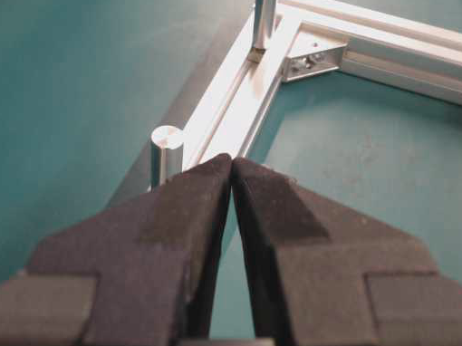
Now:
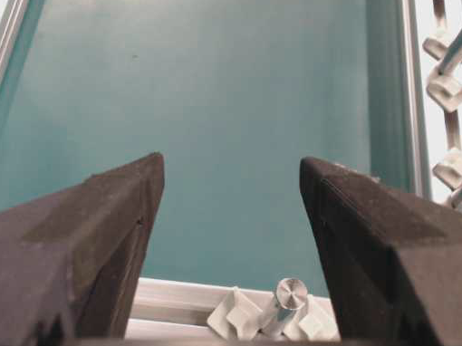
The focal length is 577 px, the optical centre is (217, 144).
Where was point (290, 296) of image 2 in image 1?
out of view
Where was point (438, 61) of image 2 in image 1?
out of view
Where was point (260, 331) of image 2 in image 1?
out of view
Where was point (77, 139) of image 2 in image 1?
out of view
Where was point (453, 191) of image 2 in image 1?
out of view
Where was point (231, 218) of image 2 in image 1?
out of view
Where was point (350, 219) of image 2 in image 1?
on the gripper
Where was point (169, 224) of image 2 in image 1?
out of view
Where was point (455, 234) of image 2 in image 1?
on the gripper
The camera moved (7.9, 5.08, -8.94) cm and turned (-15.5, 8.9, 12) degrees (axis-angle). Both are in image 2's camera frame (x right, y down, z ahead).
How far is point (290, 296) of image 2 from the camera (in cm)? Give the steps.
Match in image 1: out of view, so can't triangulate
Estimated depth ≈ 21.3 cm
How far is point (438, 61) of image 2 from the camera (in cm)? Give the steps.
Match in image 1: out of view, so can't triangulate
Estimated depth ≈ 33.6 cm
